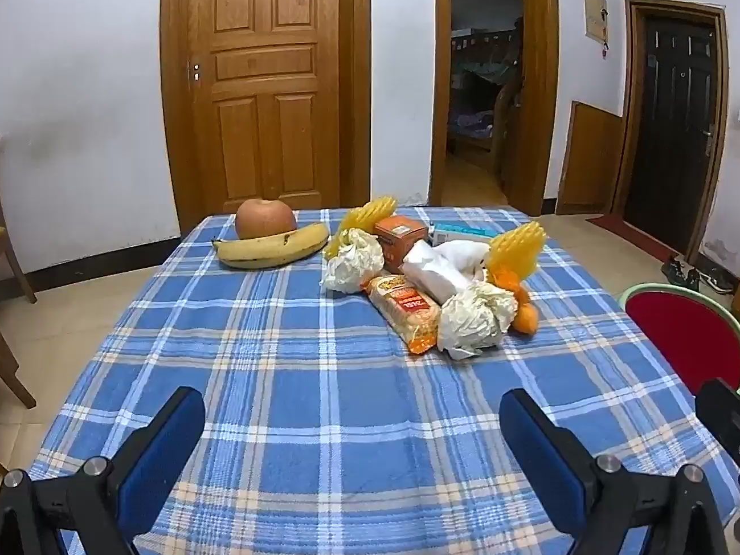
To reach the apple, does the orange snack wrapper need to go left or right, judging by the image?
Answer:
left
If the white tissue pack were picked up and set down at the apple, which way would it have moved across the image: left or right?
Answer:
left
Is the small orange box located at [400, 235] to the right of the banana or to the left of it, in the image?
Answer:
right
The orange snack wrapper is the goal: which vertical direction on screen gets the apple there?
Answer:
down
